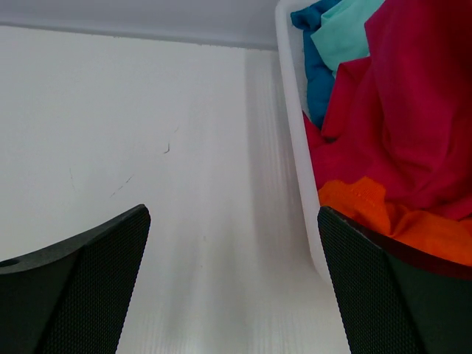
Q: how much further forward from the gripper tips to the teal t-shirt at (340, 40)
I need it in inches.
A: 9.9
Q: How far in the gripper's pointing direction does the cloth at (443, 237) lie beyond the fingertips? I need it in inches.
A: 0.5
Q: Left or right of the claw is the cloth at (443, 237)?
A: right
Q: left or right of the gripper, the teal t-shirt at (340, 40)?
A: right
